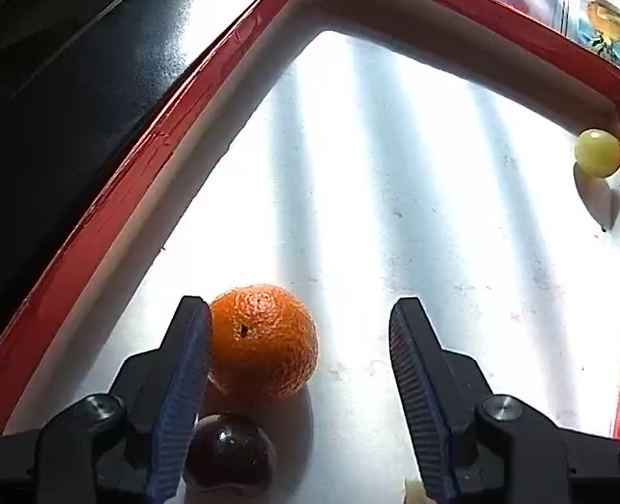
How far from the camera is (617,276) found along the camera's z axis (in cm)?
21.2

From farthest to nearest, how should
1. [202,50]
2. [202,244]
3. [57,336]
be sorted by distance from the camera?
[202,50]
[202,244]
[57,336]

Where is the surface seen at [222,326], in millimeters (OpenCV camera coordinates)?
(-24, 21, 141)

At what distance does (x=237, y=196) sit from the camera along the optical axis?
0.195 metres

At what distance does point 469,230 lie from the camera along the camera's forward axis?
208 mm

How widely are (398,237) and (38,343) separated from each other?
0.136m

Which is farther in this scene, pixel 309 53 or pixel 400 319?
pixel 309 53

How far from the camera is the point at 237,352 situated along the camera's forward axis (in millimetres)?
139

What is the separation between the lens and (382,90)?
0.766ft

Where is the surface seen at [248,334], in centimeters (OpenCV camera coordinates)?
(-1.7, 2.3, 14.1)

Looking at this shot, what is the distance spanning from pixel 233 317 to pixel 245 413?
0.128ft

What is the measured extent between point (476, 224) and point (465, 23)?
0.121 meters

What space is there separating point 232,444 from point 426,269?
0.330 ft

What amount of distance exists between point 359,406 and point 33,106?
0.586ft

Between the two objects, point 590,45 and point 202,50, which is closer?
point 202,50

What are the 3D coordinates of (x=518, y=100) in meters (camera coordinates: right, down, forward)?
(0.111, -0.077, 0.249)

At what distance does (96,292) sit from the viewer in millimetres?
166

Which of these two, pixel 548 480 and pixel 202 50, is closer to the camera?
pixel 548 480

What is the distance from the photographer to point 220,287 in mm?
179

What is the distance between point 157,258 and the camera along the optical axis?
0.179 metres

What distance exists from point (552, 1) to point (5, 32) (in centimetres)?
133.5

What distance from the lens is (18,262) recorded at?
0.166 meters

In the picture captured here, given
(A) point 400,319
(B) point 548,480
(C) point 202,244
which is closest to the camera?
(B) point 548,480
